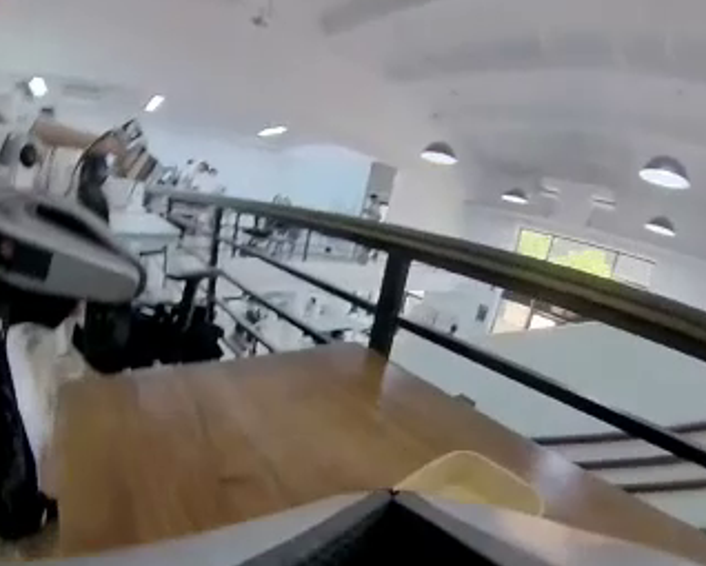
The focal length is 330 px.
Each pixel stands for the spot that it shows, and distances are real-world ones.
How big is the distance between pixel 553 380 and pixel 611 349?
158.0cm

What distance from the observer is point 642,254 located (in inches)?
184.74

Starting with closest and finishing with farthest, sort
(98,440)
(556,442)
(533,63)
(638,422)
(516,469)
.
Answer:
(98,440), (516,469), (638,422), (556,442), (533,63)

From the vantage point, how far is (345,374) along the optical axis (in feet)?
2.075

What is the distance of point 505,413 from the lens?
209.5cm

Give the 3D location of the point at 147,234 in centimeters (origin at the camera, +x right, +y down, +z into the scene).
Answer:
(-122.1, -31.2, 188.6)

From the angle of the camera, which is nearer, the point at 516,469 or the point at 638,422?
the point at 516,469

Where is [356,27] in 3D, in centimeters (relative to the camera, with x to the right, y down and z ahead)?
(-3.4, -379.2, 447.3)

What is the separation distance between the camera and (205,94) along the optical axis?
17.080ft

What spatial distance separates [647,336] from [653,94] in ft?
16.400

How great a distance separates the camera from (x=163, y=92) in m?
5.142

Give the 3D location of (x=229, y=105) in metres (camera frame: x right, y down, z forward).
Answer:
(-2.092, -3.003, 5.355)

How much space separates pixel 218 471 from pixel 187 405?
146mm

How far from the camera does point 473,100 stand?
202.49 inches

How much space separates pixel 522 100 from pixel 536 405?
4797mm

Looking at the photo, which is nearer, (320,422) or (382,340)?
(320,422)

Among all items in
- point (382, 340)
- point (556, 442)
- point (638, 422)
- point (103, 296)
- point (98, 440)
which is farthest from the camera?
point (556, 442)

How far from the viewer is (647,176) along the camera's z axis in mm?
2911

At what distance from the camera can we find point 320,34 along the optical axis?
4867mm

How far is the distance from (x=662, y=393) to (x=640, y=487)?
60.4 cm

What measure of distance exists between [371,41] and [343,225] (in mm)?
5088

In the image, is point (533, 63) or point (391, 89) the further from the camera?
point (391, 89)

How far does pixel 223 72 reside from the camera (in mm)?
4992
